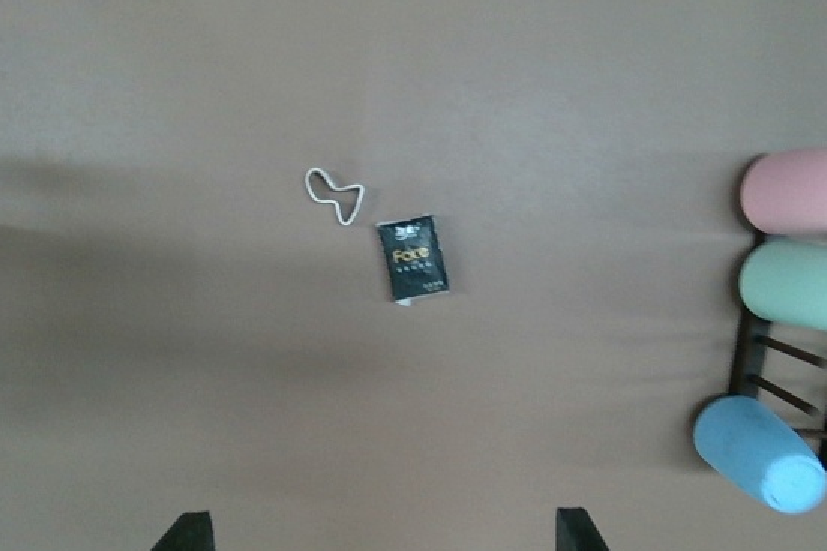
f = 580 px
Prompt: Looking down the gripper's axis, how far ahead of the tips is the black packet?
Options: 80.9cm | 17.8cm | 37.9cm | 172.6cm
Response: 37.9cm

Prompt: In the gripper's camera frame: up or down to point at the black packet?
Options: up | down
Response: up

